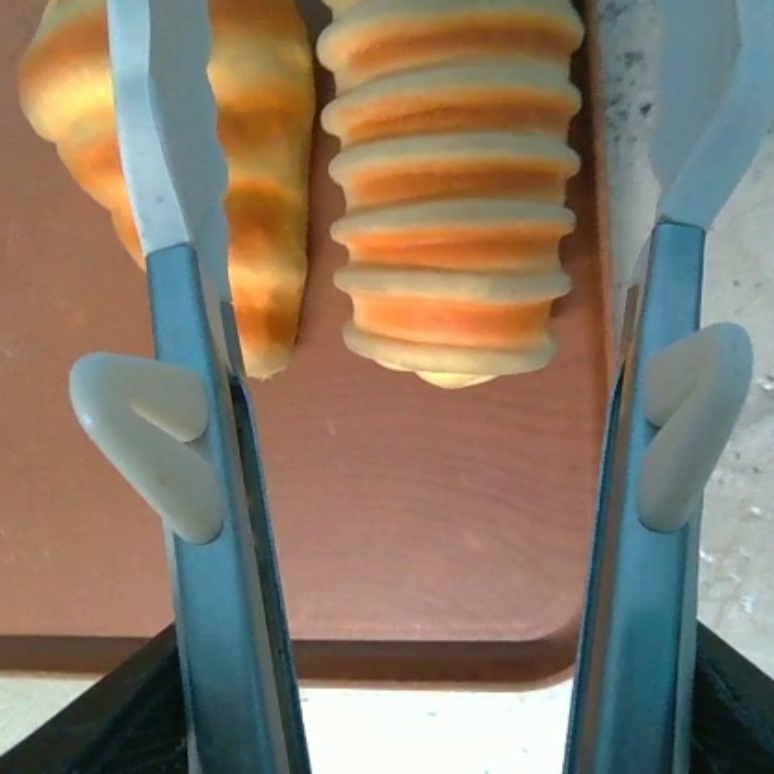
Q: Locate the ridged loaf relative to the gripper fingertips. Express the answer as x, y, z in centimetres on the camera axes x right, y down, z forward.
A: 0.5, -8.4, 7.8
Q: Give the vector from the gripper fingertips to the croissant in centimetres, in the camera frame with x right, y down, z forward.
A: -4.3, -10.5, 9.6
